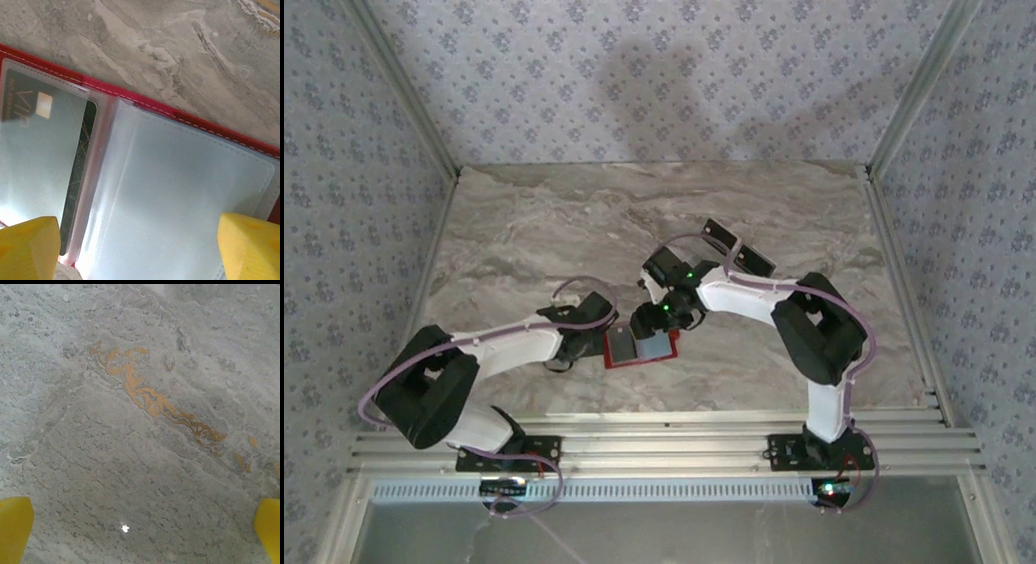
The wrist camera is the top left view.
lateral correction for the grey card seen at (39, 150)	left
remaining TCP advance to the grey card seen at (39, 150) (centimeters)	5
